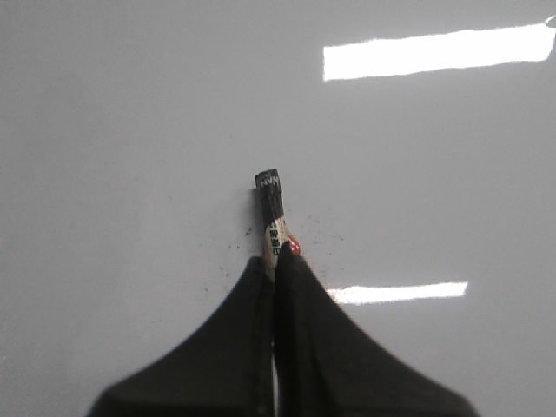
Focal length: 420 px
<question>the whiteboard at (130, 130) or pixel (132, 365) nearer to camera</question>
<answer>pixel (132, 365)</answer>
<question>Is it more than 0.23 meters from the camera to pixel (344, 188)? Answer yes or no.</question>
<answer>yes</answer>
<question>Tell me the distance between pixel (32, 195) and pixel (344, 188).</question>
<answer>0.274 meters</answer>
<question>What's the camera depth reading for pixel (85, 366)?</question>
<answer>0.339 meters</answer>
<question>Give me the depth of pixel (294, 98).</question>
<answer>0.397 meters</answer>
